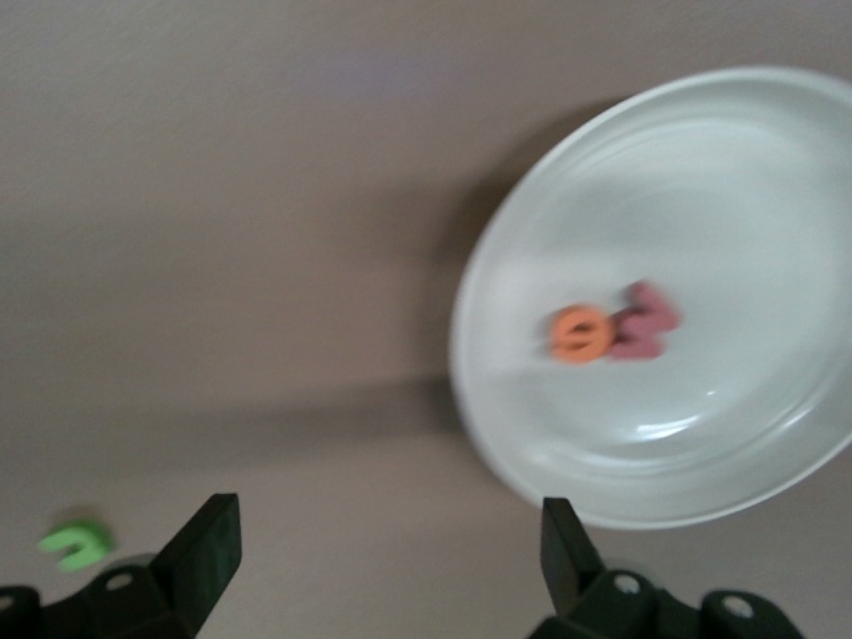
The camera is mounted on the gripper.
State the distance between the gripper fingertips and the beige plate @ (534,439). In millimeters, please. 96
